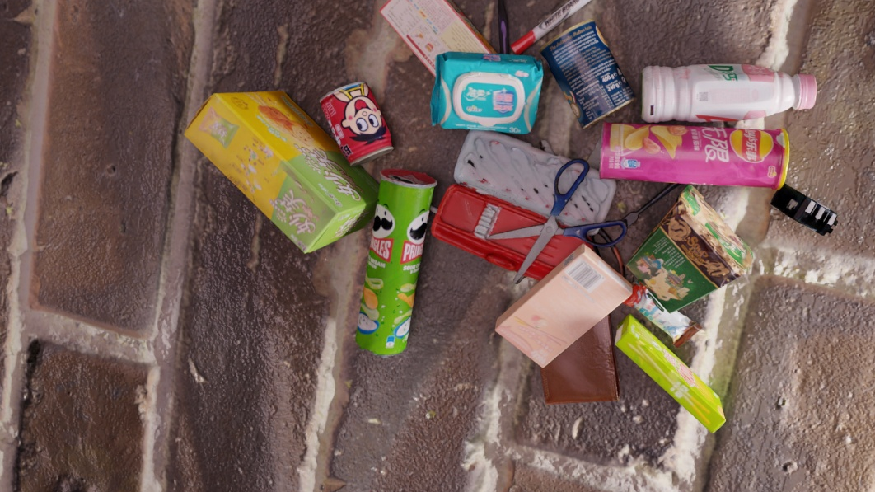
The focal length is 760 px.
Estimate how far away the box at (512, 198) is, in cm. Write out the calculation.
Opposite edges: (457, 159), (605, 220)
Real size ≈ 20.0 cm
Size in pixels = sqrt((605 - 457)^2 + (220 - 159)^2) = 160 px
Depth = focal length * real size / size in pixels = 760 * 20.0 / 160 = 95.0 cm
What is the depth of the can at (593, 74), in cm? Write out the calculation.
Opposite edges: (563, 31), (609, 114)
Real size ≈ 11.3 cm
Size in pixels = sqrt((609 - 563)^2 + (114 - 31)^2) = 95 px
Depth = focal length * real size / size in pixels = 760 * 11.3 / 95 = 90.4 cm
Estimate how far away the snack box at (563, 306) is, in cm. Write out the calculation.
Opposite edges: (516, 348), (610, 266)
Real size ≈ 15.2 cm
Size in pixels = sqrt((610 - 516)^2 + (348 - 266)^2) = 125 px
Depth = focal length * real size / size in pixels = 760 * 15.2 / 125 = 92.4 cm
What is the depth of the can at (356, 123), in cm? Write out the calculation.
Opposite edges: (341, 86), (372, 158)
Real size ≈ 10.1 cm
Size in pixels = sqrt((372 - 341)^2 + (158 - 86)^2) = 78 px
Depth = focal length * real size / size in pixels = 760 * 10.1 / 78 = 98.4 cm
